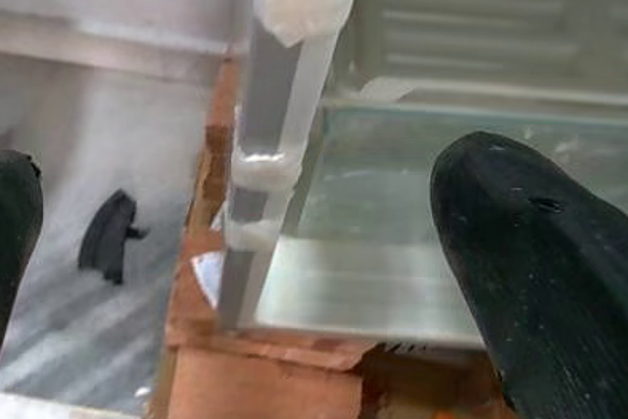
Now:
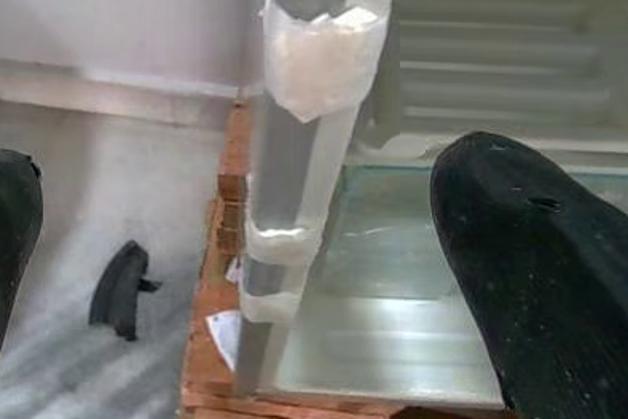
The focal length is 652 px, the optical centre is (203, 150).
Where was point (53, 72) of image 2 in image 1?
[46, 23]
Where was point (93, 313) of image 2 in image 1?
[82, 258]
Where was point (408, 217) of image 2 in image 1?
[387, 160]
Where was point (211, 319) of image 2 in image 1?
[196, 260]
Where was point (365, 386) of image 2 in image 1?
[340, 323]
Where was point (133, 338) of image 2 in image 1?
[120, 282]
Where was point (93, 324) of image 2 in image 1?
[82, 268]
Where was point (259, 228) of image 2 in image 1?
[243, 153]
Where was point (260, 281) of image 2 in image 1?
[244, 207]
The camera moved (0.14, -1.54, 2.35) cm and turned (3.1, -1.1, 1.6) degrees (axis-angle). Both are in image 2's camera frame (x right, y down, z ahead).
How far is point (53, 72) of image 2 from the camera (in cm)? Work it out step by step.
In image 1: (46, 23)
Lens distortion: small
With the camera's turn undone = (46, 23) rotated by (-3.1, 1.1, -1.6) degrees = (58, 64)
Shift in y = 64 - 72 = -8 px, too small to triangulate
Estimated depth ≈ 92.5 cm
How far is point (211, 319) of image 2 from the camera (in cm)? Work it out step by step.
In image 1: (196, 260)
Lens distortion: small
With the camera's turn undone = (196, 260) rotated by (-3.1, 1.1, -1.6) degrees = (212, 297)
Shift in y = 297 - 319 = -22 px
Pixels from centre = 297 - 150 = 147 px
Depth = (focal length · move down - pixels from centre · move ahead) / shift = (652 · (-1.54) - 147 · 2.35) / (-22) = (-1004.08 - 345.45) / (-22) = -1349.53 / (-22) = 61.3 cm
